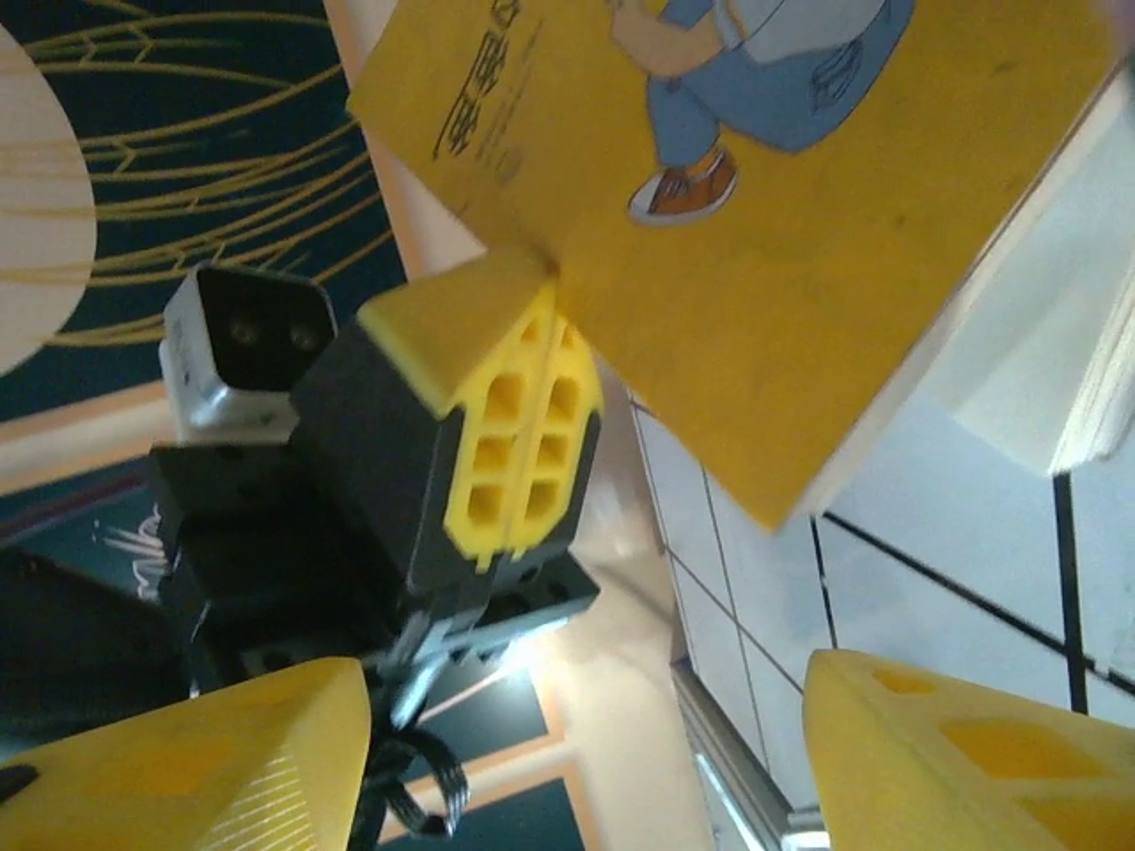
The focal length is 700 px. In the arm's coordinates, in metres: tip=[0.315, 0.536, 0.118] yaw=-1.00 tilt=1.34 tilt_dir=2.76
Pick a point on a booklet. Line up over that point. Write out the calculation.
Booklet: pixel (816, 231)
Where the gripper would land: right of the image
Offset right in the image: about -0.046 m
Offset up in the image: about 0.025 m
Image right, in the arm's axes = (cos(yaw), sin(yaw)) = (cos(-1.00), sin(-1.00)) = (0.540, -0.841)
Image up, in the arm's axes = (-sin(yaw), cos(yaw)) = (0.841, 0.540)
Move = offset right * image right + offset up * image up = -0.046 * (0.540, -0.841) + 0.025 * (0.841, 0.540) = (-0.004, 0.052) m
New position = tip + move = (0.315, 0.536) + (-0.004, 0.052) = (0.311, 0.588) m
Length of the move = sqrt((-0.004)^2 + 0.052^2) = 0.052 m
Lined up before the move (within 0.02 m)? 0.052 >= 0.02, so no
